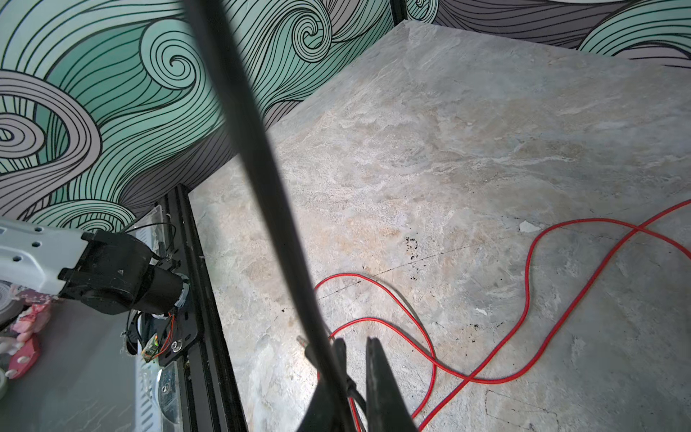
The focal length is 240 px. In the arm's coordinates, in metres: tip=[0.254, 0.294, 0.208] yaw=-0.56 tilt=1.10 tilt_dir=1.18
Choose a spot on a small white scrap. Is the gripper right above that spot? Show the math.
Small white scrap: pixel (526, 227)
Going straight down, the gripper lands at: (352, 351)
Error right in the image ≈ 0.156 m
Error up in the image ≈ 0.140 m
Image right, in the arm's axes = (cos(yaw), sin(yaw)) = (cos(-0.56), sin(-0.56)) = (0.847, -0.531)
Image up, in the arm's axes = (-sin(yaw), cos(yaw)) = (0.531, 0.847)
Move = error right * image right + error up * image up = 0.156 * (0.847, -0.531) + 0.140 * (0.531, 0.847) = (0.206, 0.036) m
Target = tip + move = (0.254, 0.294) + (0.206, 0.036) = (0.460, 0.330) m
Distance to move = sqrt(0.206^2 + 0.036^2) = 0.209 m
Lined up (within 0.02 m)? 0.209 >= 0.02, so no
